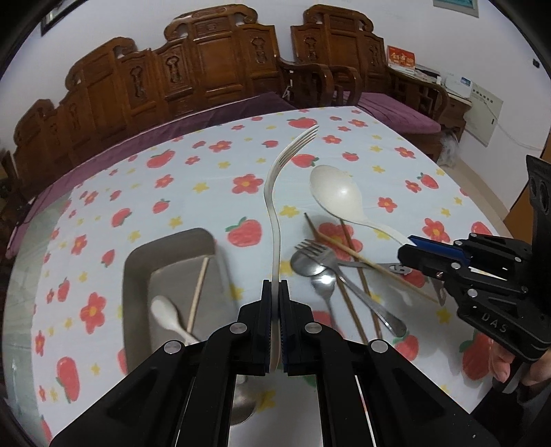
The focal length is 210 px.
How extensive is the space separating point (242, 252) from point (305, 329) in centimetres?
20.4

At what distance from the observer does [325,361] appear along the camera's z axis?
6.1 cm

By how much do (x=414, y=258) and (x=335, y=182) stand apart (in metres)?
0.098

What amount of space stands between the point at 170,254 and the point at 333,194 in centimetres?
20.9

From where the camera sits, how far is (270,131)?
48.7 cm

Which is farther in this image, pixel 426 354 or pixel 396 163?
pixel 396 163

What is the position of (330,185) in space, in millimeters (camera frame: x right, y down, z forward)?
(50, -45, 186)

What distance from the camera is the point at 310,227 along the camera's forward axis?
294 millimetres

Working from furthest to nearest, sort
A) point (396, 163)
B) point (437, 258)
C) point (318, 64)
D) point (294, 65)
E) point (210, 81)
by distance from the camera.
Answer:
point (210, 81) > point (294, 65) > point (318, 64) > point (396, 163) > point (437, 258)

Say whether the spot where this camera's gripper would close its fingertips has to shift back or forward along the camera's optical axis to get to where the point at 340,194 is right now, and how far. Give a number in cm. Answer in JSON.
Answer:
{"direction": "forward", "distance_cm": 5.4}

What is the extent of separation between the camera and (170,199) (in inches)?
13.91

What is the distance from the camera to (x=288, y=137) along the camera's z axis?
459 millimetres

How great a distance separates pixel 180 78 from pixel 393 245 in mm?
1242

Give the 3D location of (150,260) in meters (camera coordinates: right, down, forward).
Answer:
(-0.163, 0.035, 0.241)

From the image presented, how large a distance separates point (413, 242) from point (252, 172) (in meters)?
0.308

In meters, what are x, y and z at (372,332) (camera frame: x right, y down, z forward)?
(0.107, 0.110, 0.199)

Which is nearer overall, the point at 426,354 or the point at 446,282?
the point at 446,282

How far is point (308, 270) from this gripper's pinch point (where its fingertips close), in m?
0.124

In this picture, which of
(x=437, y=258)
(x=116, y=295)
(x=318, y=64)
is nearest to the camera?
(x=437, y=258)

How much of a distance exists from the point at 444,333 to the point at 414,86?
4.670ft

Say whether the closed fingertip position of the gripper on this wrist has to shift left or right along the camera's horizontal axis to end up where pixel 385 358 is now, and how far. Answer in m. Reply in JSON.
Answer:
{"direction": "right", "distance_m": 0.039}

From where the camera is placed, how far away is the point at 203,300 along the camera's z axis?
9.15 inches

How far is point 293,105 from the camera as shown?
3.041 feet

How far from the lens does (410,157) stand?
40.2cm

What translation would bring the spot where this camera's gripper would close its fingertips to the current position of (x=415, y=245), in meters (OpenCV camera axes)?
(0.110, -0.026, 0.010)

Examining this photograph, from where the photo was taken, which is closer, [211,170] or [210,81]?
[211,170]

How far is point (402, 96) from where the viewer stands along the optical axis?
1011mm
